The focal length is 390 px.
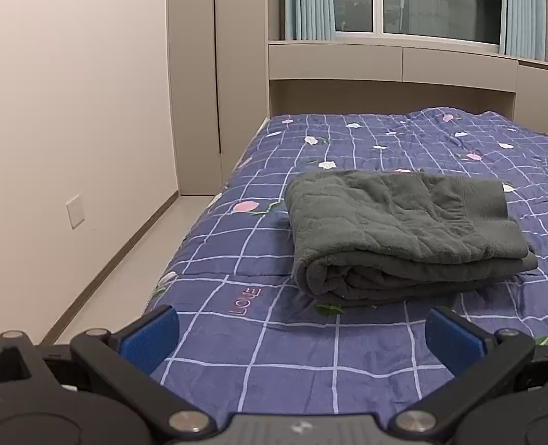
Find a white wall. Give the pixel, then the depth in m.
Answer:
(13, 116), 0.903 m

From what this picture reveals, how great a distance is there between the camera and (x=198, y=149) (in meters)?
2.147

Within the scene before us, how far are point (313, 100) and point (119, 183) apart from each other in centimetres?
118.2

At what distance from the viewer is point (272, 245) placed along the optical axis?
1.639 ft

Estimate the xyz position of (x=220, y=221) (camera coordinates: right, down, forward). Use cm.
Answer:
(-8.2, -0.1, 58.6)

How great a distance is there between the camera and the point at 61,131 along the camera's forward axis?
3.752 ft

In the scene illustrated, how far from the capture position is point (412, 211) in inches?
16.26

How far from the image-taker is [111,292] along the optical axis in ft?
4.520

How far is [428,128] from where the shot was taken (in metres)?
1.239

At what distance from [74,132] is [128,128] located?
1.318ft

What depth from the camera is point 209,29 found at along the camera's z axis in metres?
1.857

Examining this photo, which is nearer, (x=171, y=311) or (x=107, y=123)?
(x=171, y=311)

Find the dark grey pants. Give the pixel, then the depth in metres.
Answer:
(398, 238), 0.333 metres

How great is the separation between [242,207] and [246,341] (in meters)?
0.320

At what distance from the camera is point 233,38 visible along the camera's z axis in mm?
1863

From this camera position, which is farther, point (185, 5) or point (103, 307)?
point (185, 5)

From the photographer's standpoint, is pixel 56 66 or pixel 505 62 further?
pixel 505 62

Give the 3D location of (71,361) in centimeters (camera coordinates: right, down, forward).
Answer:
(-5.2, 3.6, 8.4)

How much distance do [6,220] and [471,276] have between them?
1119 millimetres

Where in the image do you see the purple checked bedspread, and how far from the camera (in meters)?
(404,360), 0.296 meters

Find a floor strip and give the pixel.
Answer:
(133, 267)
